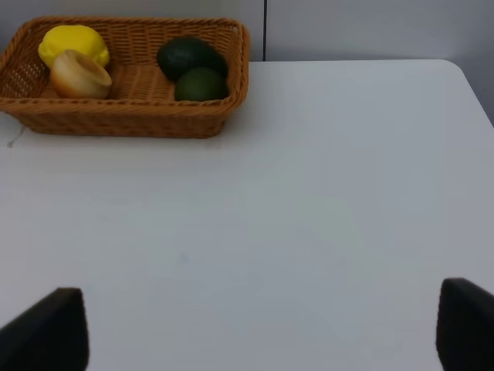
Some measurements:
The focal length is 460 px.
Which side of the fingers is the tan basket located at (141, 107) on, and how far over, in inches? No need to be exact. About 5 in to the left.
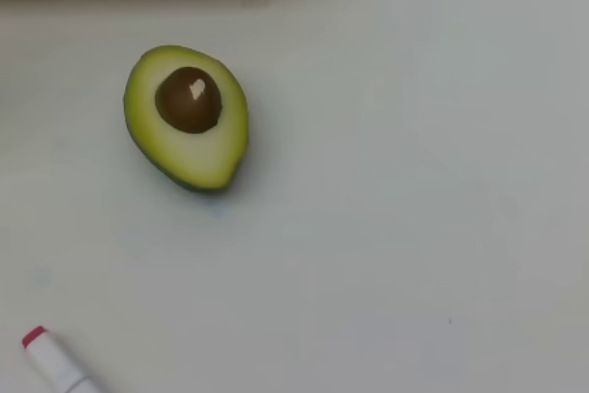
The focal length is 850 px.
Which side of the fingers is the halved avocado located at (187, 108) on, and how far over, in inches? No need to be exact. About 2 in to the left.
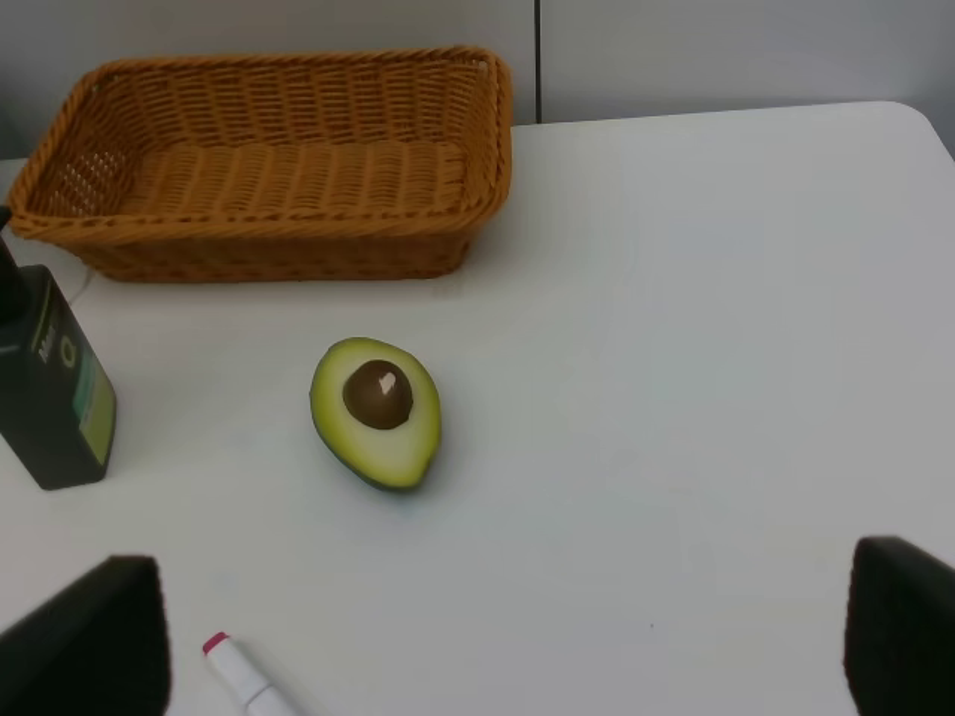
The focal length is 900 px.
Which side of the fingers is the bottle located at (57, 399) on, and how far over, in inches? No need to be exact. About 8 in to the left.
